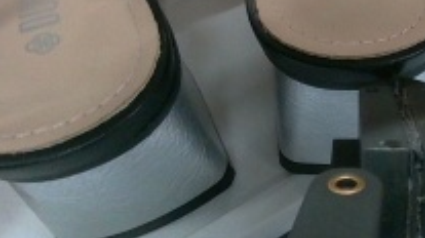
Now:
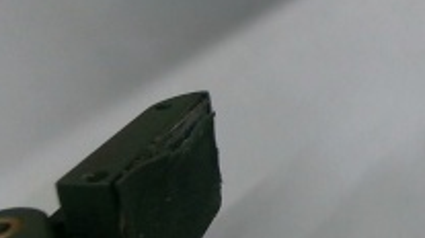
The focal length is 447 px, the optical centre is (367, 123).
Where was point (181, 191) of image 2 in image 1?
on the gripper
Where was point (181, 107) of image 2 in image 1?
on the gripper
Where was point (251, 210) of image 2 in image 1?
out of view
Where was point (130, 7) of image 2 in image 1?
out of view
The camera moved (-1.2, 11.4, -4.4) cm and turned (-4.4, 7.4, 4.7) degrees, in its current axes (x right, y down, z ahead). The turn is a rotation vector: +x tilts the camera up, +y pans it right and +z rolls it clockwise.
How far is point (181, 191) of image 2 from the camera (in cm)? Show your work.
Same point in image 1: it moves with the camera, so can't triangulate
Depth ≈ 7.9 cm
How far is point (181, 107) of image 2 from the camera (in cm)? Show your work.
Same point in image 1: it moves with the camera, so can't triangulate
Depth ≈ 8.5 cm
